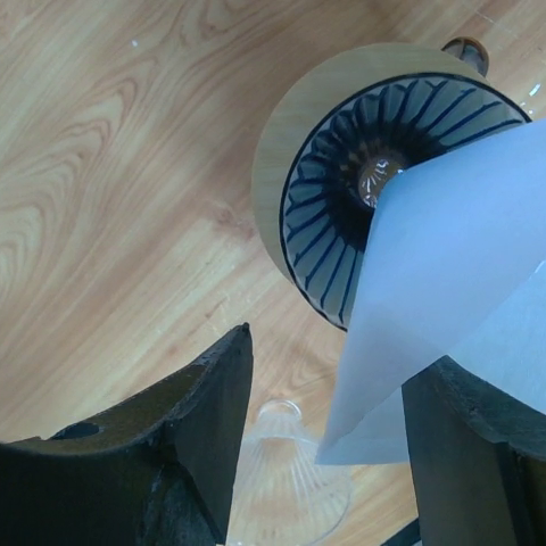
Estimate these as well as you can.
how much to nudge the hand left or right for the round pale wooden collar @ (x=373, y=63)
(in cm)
right by 1.8 cm
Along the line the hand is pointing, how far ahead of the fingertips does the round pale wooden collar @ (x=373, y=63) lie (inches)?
~4.3 in
